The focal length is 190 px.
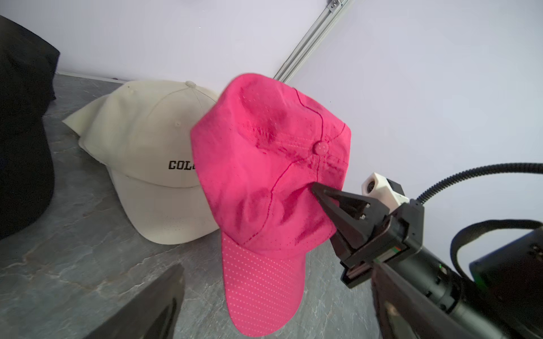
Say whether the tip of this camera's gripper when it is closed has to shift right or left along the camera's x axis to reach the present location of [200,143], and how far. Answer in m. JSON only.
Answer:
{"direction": "left", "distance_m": 0.065}

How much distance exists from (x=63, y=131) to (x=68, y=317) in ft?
0.705

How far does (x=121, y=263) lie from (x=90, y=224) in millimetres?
57

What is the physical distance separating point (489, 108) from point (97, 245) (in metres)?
0.759

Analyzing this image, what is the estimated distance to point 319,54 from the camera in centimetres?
61.3

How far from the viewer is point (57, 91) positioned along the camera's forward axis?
279 millimetres

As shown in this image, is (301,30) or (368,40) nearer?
(368,40)

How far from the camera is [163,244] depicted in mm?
262

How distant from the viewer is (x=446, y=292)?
0.468 feet

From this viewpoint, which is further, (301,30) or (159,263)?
(301,30)

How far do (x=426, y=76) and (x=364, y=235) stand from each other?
1.741 ft

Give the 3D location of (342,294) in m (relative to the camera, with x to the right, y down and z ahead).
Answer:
(0.160, 0.279, 0.444)

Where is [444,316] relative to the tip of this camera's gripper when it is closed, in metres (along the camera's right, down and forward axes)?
(0.058, -0.003, -0.031)

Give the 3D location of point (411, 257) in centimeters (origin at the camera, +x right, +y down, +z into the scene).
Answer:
(10.9, 6.7, 15.1)

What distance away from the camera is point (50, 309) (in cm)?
17.5

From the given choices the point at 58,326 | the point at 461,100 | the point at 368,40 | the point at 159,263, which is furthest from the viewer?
the point at 368,40

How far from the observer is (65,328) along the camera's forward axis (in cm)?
17.5

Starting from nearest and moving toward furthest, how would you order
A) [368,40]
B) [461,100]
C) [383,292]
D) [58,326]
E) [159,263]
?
[383,292] → [58,326] → [159,263] → [461,100] → [368,40]

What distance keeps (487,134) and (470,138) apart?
0.095 feet

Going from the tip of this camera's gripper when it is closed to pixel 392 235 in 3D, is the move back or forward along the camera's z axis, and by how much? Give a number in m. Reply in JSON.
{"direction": "forward", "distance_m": 0.044}

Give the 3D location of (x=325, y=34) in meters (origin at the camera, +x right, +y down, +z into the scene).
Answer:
(0.161, -0.384, 0.587)

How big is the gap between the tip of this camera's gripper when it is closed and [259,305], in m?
0.116

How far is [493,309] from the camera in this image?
135mm

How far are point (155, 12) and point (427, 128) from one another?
0.653 meters

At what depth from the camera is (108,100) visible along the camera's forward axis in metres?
0.235

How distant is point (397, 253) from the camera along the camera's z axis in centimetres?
14.2

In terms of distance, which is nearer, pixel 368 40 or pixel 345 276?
pixel 345 276
